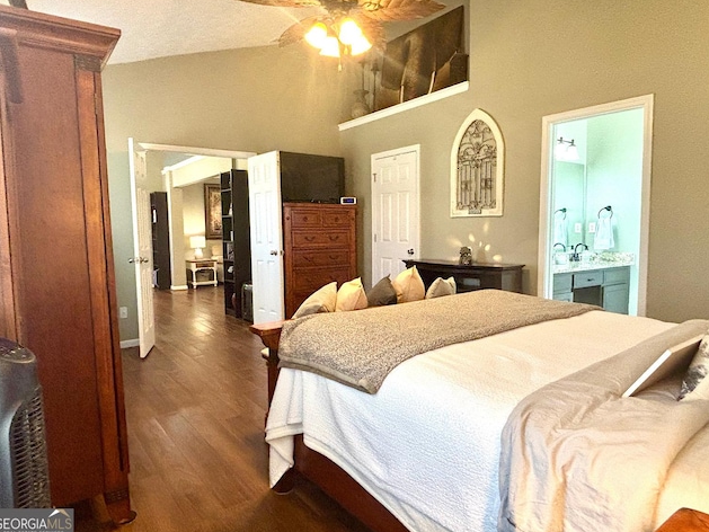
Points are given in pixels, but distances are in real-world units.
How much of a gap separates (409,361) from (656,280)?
274 centimetres

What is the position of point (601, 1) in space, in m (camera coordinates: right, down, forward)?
(1.94, -2.08, 3.51)

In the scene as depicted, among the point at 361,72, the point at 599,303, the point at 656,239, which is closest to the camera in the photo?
the point at 656,239

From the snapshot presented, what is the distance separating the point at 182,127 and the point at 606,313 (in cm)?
465

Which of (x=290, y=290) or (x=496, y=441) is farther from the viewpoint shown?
(x=290, y=290)

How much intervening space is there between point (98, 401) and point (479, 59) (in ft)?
14.3

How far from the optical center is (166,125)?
495cm

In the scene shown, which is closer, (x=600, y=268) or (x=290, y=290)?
(x=600, y=268)

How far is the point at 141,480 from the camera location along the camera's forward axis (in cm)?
224

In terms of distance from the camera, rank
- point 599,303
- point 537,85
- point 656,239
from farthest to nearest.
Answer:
point 599,303
point 537,85
point 656,239

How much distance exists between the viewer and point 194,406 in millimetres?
3155

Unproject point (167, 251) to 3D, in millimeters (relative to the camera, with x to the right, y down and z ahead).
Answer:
(-3960, -299, 9407)

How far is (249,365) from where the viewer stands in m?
4.06

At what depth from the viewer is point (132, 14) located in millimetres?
3693

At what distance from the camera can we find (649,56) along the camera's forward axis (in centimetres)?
328

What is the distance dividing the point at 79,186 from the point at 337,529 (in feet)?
5.66

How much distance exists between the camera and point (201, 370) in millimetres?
3959

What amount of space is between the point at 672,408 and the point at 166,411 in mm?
2943

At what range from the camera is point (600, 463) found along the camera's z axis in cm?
94

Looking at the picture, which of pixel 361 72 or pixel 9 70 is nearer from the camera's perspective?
pixel 9 70

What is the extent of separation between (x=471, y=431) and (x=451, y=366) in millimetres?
284

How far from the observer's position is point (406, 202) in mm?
5417

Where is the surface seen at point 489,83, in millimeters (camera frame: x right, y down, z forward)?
(1332, -1794, 4384)
